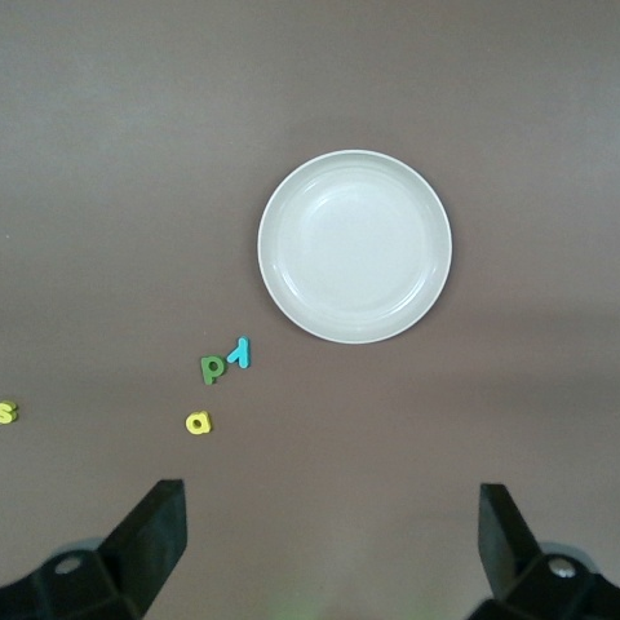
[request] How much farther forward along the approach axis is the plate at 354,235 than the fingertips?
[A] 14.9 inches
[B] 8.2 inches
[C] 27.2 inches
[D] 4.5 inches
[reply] [A] 14.9 inches
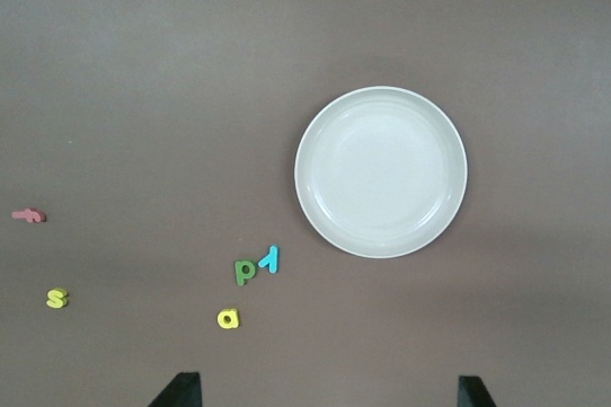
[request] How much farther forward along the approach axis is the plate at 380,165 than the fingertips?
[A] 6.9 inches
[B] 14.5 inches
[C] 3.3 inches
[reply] [B] 14.5 inches
